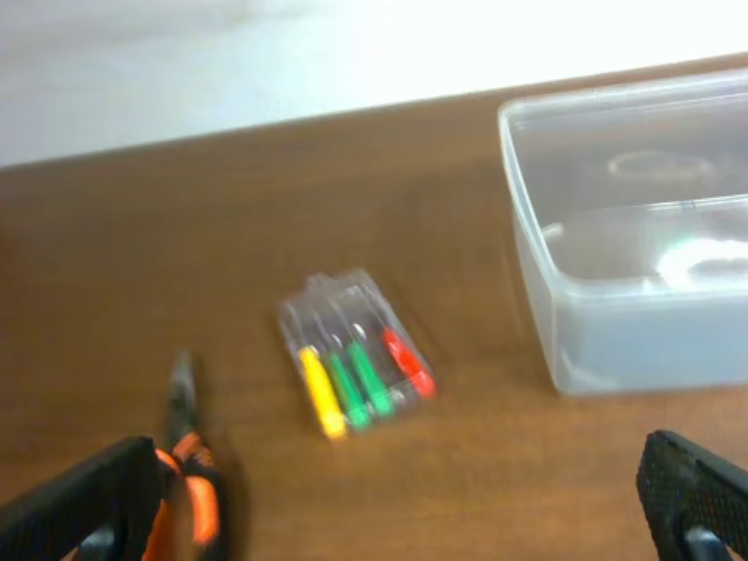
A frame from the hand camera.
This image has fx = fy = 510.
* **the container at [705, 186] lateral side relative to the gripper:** right
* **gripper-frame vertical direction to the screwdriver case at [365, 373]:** down
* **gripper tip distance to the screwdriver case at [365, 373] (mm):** 223
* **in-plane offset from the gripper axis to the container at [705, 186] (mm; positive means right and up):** [228, -31]
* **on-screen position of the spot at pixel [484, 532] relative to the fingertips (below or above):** below
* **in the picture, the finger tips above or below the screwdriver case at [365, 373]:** below
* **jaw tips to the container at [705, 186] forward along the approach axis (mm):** 305
